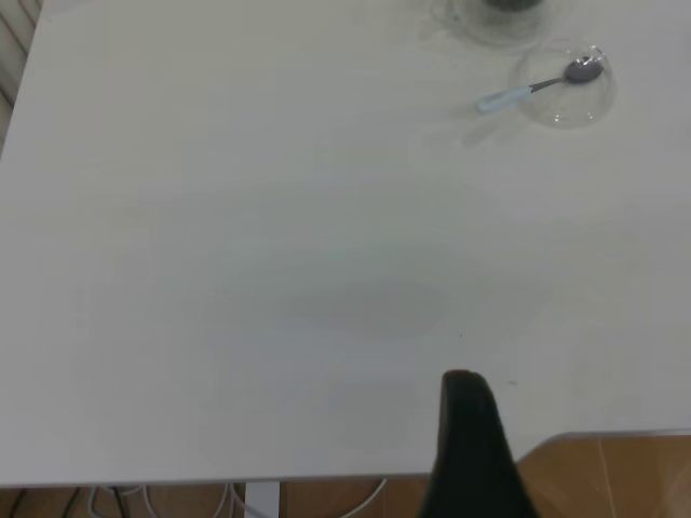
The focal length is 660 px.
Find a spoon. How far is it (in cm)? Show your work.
Location: (586, 69)
Opposite edges: (475, 104), (600, 64)
Size in pixels = sqrt((600 - 475)**2 + (104 - 64)**2) = 131 px
Real size ~ 12.0 cm
Depth = focal length * real size / size in pixels = 660 * 12.0 / 131 = 60.5 cm
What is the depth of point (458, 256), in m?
0.511
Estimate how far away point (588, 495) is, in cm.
98.8
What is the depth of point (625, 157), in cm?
54.5
